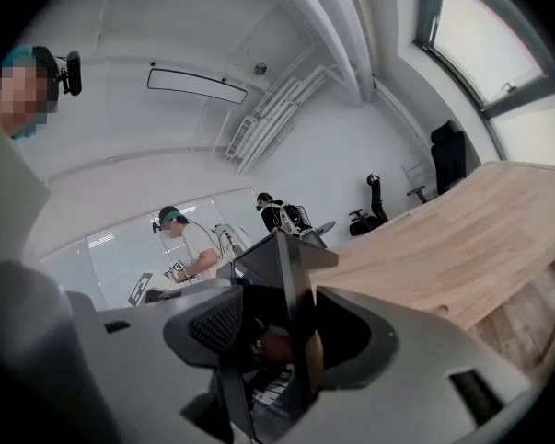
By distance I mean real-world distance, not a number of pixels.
**Give me the direct distance from pixel (359, 234) to pixel (277, 121). Tell me briefly.**
approx 7.8ft

**Tell me if pixel (374, 160) is beyond 4.2ft from the camera.**
Yes.

**Let me know the depth of pixel (352, 176). Tell me briefly.**
Approximately 7.0ft.

**Range to pixel (277, 121)? Tell me briefly.**
Roughly 7.2ft.

**Could you estimate how far pixel (235, 221) is from the camera? Tell me briefly.**
It's 8.5ft away.

**Distance from camera to pixel (157, 189): does it exceed 5ft?**
Yes.

**Estimate depth: pixel (359, 234). Tell me briefly.**
I'd say 6.2ft.

**For this image, is pixel (277, 130) less than 3ft away from the camera?**
No.

